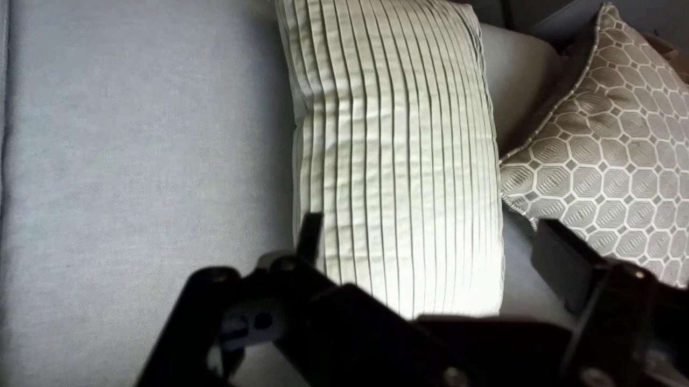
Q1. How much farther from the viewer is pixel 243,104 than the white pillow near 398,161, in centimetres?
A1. About 6.6 cm

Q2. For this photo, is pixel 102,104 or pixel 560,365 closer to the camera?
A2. Pixel 560,365

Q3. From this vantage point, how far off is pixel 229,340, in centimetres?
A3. About 10.8 cm

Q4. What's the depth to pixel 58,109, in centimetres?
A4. About 36.6 cm

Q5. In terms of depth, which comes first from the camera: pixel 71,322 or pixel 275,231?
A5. Pixel 71,322

